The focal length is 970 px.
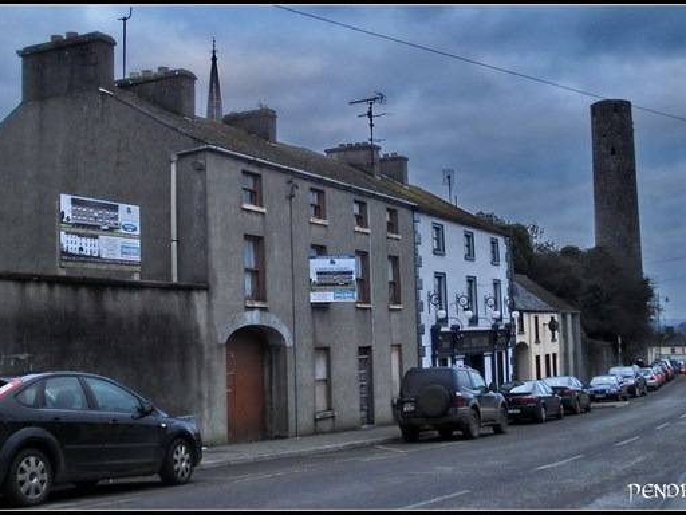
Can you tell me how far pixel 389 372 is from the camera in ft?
106

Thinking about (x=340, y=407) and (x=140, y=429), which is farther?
(x=340, y=407)

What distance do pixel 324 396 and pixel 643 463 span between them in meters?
13.2

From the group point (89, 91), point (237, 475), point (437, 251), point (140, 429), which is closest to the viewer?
point (140, 429)

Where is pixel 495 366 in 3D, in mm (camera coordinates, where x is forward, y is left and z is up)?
(41580, -6476, -4652)

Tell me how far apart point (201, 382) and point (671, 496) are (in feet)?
42.5

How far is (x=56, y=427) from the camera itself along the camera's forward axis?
12225 millimetres

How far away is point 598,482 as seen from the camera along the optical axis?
13.7 m

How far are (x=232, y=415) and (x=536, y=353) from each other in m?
28.5

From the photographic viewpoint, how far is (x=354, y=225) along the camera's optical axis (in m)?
30.4

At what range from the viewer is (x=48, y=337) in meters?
18.9

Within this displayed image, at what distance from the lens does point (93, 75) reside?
2548 cm

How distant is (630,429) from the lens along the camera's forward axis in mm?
25252

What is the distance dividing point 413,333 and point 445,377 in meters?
9.20

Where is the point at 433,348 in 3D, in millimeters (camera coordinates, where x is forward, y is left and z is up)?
(35200, -3264, -3266)

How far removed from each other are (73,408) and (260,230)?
13417mm

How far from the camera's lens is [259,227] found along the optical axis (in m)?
25.7

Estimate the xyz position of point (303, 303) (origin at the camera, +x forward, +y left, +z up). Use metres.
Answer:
(27.37, 1.11, -1.30)

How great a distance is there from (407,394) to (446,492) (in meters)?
12.0

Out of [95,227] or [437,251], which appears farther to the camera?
[437,251]

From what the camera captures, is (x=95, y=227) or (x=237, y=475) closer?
(x=237, y=475)

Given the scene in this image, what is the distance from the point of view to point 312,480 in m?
14.6

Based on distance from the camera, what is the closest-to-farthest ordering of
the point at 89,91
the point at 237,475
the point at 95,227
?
1. the point at 237,475
2. the point at 95,227
3. the point at 89,91
